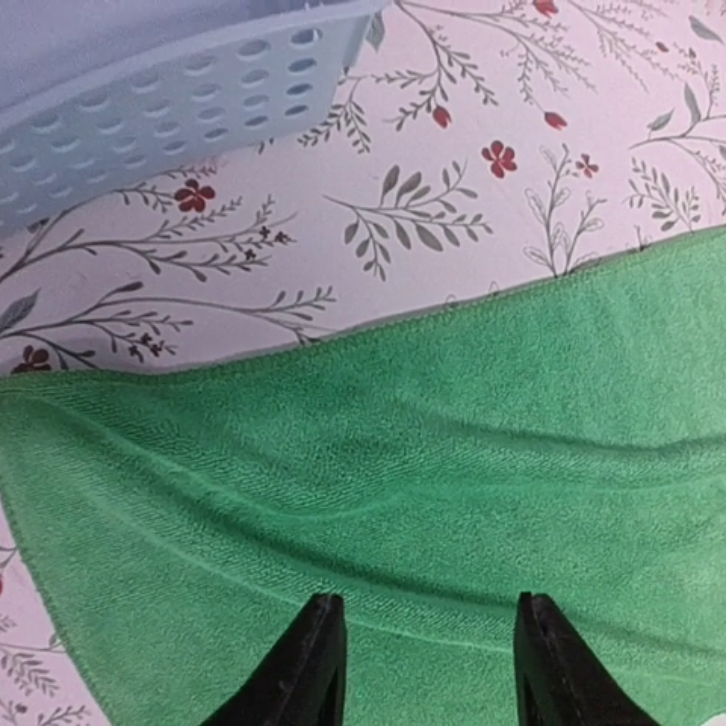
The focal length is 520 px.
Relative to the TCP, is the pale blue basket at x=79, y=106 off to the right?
No
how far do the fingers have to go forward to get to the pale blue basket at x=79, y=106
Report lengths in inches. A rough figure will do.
Roughly 2 inches.
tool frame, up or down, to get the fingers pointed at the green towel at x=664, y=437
Go down.
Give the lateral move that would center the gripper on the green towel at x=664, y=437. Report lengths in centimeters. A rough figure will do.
Probably 11 centimeters to the right.
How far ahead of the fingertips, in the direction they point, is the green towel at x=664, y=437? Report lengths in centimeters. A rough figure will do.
Looks like 13 centimeters.
